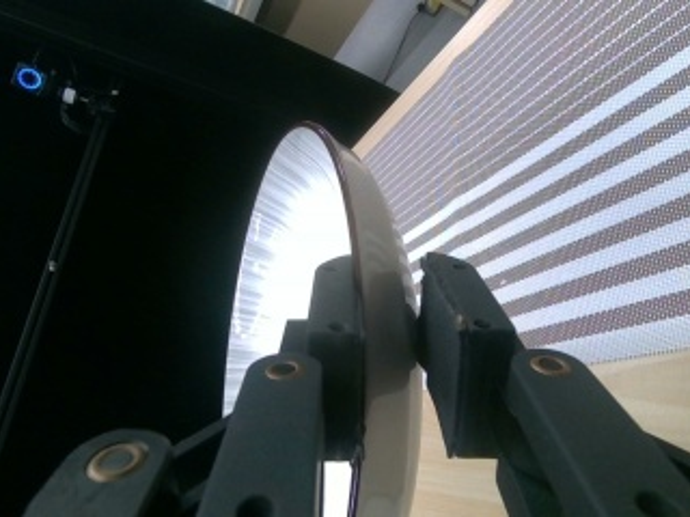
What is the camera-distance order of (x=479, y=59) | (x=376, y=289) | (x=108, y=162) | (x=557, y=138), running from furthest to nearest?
(x=108, y=162)
(x=479, y=59)
(x=557, y=138)
(x=376, y=289)

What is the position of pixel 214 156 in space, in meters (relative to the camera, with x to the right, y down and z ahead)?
(-0.441, -0.347, 1.586)

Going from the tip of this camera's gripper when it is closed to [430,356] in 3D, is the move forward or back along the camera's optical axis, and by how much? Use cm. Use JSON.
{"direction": "back", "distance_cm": 2.0}

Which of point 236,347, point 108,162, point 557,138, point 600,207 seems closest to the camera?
point 236,347

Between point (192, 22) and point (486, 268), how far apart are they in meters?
1.481

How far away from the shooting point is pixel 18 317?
122.4 cm

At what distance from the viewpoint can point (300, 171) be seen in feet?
0.673

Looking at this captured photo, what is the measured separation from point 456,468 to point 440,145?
27.7 cm

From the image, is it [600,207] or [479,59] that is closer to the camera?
[600,207]

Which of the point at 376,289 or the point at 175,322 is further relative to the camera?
the point at 175,322

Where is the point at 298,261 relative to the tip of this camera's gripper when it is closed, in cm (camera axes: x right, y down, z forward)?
(-3.1, -0.7, 10.6)

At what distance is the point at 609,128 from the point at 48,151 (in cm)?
151.9

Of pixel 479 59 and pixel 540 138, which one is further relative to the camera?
pixel 479 59

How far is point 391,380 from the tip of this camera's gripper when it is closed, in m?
0.027

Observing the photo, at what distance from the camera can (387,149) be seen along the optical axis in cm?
53.9

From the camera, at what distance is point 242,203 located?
1.617 meters

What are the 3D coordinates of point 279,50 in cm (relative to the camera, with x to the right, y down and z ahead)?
(-22.1, -70.2, 157.6)

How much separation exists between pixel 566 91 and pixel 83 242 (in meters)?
1.379

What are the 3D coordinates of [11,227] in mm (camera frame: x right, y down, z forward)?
(-910, -85, 1275)

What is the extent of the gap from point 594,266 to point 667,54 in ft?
0.390

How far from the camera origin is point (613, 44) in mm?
283

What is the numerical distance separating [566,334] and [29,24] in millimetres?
1627

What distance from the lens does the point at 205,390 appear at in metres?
1.467

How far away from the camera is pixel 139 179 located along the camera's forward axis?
1.470m

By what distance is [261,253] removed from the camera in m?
0.233

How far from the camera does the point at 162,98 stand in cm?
152.5

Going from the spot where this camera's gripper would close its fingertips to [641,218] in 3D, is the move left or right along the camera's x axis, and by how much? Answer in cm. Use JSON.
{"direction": "right", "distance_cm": 14.5}
